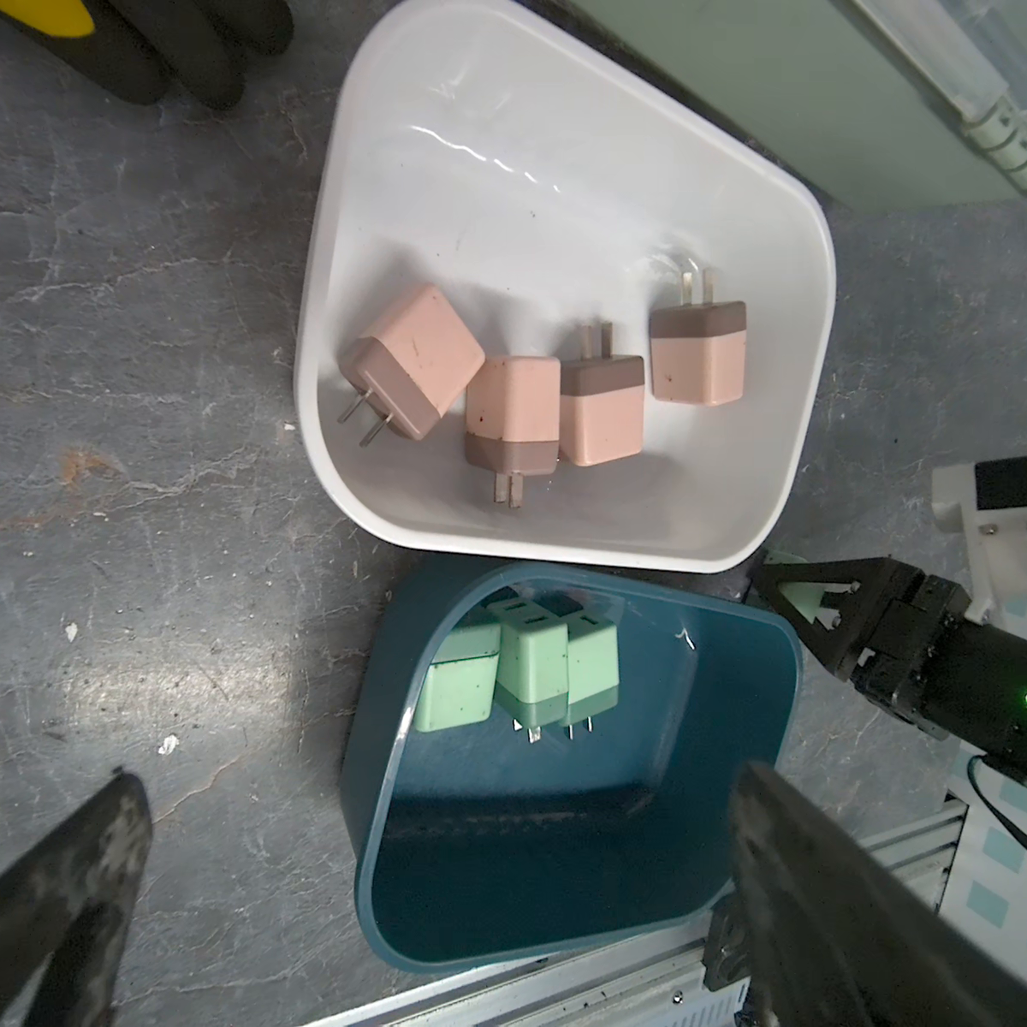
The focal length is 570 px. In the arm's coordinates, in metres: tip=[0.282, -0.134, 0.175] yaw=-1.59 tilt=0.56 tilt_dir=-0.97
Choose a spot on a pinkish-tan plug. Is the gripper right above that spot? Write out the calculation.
Pinkish-tan plug: pixel (411, 365)
Spot straight below the gripper: (253, 572)
Gap right in the image ≈ 0.058 m
Gap up in the image ≈ 0.078 m
Image right, in the arm's axes = (cos(yaw), sin(yaw)) = (cos(-1.59), sin(-1.59)) = (-0.019, -1.000)
Image up, in the arm's axes = (-sin(yaw), cos(yaw)) = (1.000, -0.019)
Move = gap right × image right + gap up × image up = 0.058 × (-0.019, -1.000) + 0.078 × (1.000, -0.019) = (0.077, -0.059) m
New position = tip + move = (0.282, -0.134) + (0.077, -0.059) = (0.359, -0.193) m
Distance to move = √(0.077² + (-0.059)²) = 0.097 m
Lined up (within 0.02 m)? 0.097 ≥ 0.02, so no
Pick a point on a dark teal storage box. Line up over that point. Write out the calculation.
Dark teal storage box: pixel (525, 850)
Spot straight below the gripper: (253, 572)
Gap right in the image ≈ 0.127 m
Gap up in the image ≈ -0.153 m
Image right, in the arm's axes = (cos(yaw), sin(yaw)) = (cos(-1.59), sin(-1.59)) = (-0.019, -1.000)
Image up, in the arm's axes = (-sin(yaw), cos(yaw)) = (1.000, -0.019)
Move = gap right × image right + gap up × image up = 0.127 × (-0.019, -1.000) + (-0.153) × (1.000, -0.019) = (-0.155, -0.124) m
New position = tip + move = (0.282, -0.134) + (-0.155, -0.124) = (0.127, -0.258) m
Distance to move = √((-0.155)² + (-0.124)²) = 0.198 m
Lined up before the move (within 0.02 m)? 0.198 ≥ 0.02, so no
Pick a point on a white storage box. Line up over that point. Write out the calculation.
White storage box: pixel (525, 180)
Spot straight below the gripper: (253, 572)
Gap right in the image ≈ 0.123 m
Gap up in the image ≈ 0.156 m
Image right, in the arm's axes = (cos(yaw), sin(yaw)) = (cos(-1.59), sin(-1.59)) = (-0.019, -1.000)
Image up, in the arm's axes = (-sin(yaw), cos(yaw)) = (1.000, -0.019)
Move = gap right × image right + gap up × image up = 0.123 × (-0.019, -1.000) + 0.156 × (1.000, -0.019) = (0.154, -0.126) m
New position = tip + move = (0.282, -0.134) + (0.154, -0.126) = (0.436, -0.260) m
Distance to move = √(0.154² + (-0.126)²) = 0.199 m
Lined up before the move (within 0.02 m)? 0.199 ≥ 0.02, so no
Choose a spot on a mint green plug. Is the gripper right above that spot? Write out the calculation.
Mint green plug: pixel (531, 682)
Spot straight below the gripper: (253, 572)
Gap right in the image ≈ 0.119 m
Gap up in the image ≈ -0.058 m
Image right, in the arm's axes = (cos(yaw), sin(yaw)) = (cos(-1.59), sin(-1.59)) = (-0.019, -1.000)
Image up, in the arm's axes = (-sin(yaw), cos(yaw)) = (1.000, -0.019)
Move = gap right × image right + gap up × image up = 0.119 × (-0.019, -1.000) + (-0.058) × (1.000, -0.019) = (-0.060, -0.118) m
New position = tip + move = (0.282, -0.134) + (-0.060, -0.118) = (0.222, -0.252) m
Distance to move = √((-0.060)² + (-0.118)²) = 0.132 m
Lined up (within 0.02 m)? 0.132 ≥ 0.02, so no
